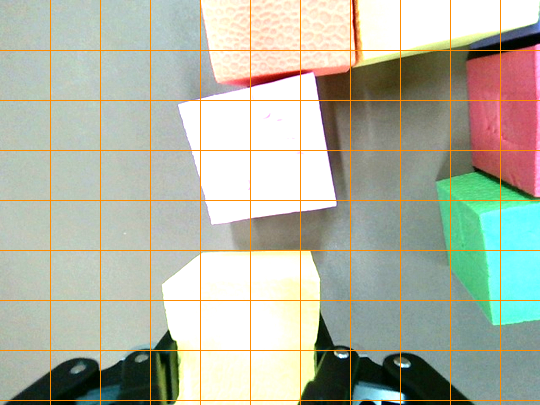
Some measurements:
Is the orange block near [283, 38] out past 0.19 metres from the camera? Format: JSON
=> {"estimate": false}
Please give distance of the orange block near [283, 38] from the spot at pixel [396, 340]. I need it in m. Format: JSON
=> {"estimate_m": 0.222}
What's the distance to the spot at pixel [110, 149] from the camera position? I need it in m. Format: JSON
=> {"estimate_m": 0.225}
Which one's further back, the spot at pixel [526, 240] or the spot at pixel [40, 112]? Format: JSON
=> {"estimate": "spot at pixel [40, 112]"}
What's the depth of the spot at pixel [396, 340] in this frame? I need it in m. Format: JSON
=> {"estimate_m": 0.244}
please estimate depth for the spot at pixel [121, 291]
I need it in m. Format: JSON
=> {"estimate_m": 0.266}
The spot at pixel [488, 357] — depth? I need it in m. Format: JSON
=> {"estimate_m": 0.238}
